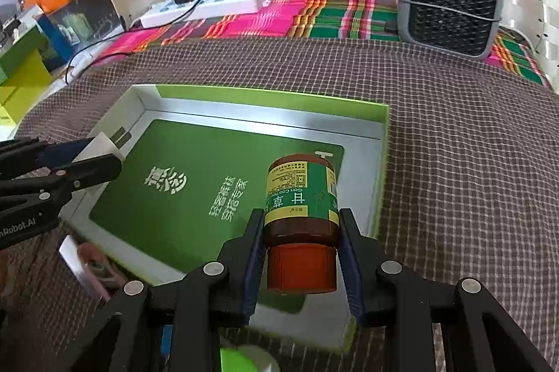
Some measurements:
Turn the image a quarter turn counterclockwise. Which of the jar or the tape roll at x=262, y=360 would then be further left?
the jar

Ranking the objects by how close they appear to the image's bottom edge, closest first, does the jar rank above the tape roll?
no

